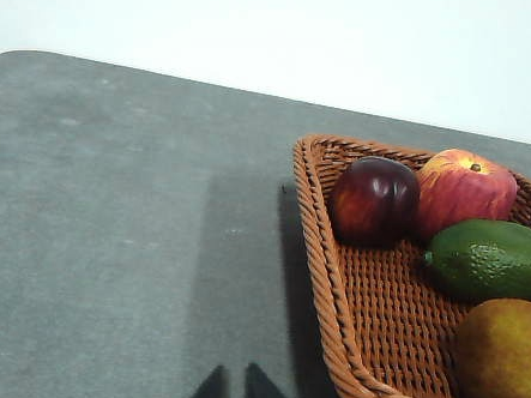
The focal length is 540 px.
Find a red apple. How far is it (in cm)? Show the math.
Location: (464, 186)
Edges: (420, 199), (511, 174)
Size in the image = √((511 - 420)² + (199 - 174)²) = 94 px
Physical size ≈ 6.4 cm
Distance from the camera = focal length × physical size / size in the image = 540 × 6.4 / 94 = 36.8 cm
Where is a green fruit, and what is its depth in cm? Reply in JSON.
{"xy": [481, 260], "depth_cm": 33.4}
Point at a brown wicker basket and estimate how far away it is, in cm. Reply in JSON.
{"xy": [387, 327], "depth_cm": 32.3}
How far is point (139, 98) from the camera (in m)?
0.60
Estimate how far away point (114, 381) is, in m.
0.26
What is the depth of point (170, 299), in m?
0.32
